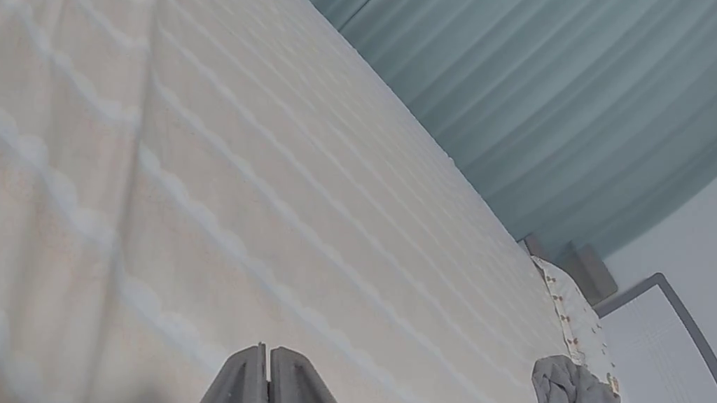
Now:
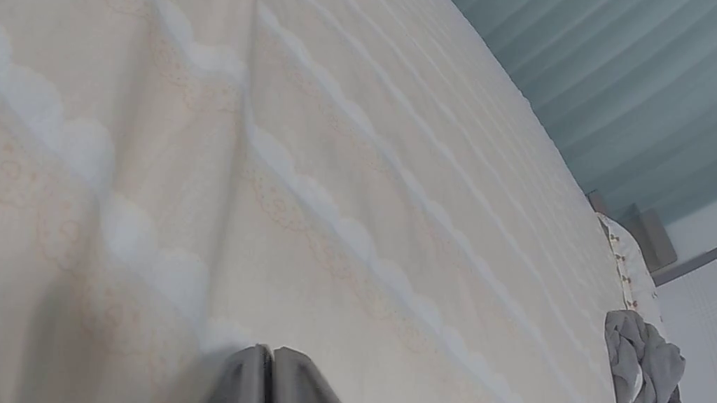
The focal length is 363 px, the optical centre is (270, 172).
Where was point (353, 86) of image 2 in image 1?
[232, 213]
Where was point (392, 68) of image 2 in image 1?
[281, 180]
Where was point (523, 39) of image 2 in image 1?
[448, 100]
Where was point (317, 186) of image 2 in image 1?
[181, 321]
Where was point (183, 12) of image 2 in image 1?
[70, 178]
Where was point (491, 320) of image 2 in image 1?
out of view
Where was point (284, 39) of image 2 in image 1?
[165, 182]
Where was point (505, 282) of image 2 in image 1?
[391, 368]
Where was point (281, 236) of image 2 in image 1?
[144, 369]
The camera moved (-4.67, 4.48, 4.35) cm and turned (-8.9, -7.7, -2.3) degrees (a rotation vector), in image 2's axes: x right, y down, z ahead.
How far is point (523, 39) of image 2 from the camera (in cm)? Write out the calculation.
Same point in image 1: (448, 100)
Lens distortion: too large to triangulate
Estimated depth ~ 112.9 cm
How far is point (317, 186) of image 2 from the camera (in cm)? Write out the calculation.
Same point in image 1: (181, 321)
Lens distortion: too large to triangulate
Estimated depth ~ 16.4 cm
